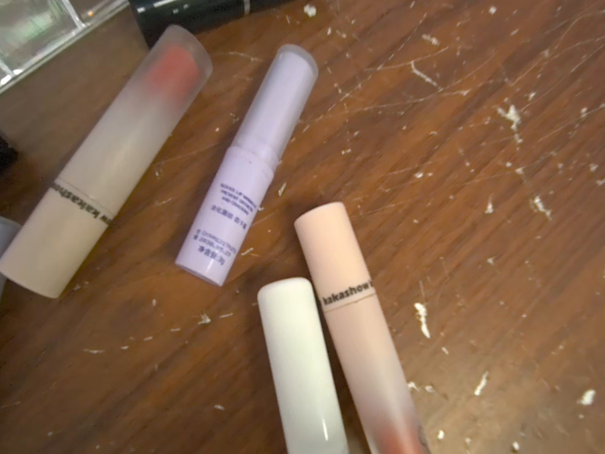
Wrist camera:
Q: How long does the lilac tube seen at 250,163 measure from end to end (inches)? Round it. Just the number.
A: 3
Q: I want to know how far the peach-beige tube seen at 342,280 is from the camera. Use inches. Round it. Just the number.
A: 5
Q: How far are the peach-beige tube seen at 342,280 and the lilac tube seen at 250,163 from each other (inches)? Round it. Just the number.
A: 2
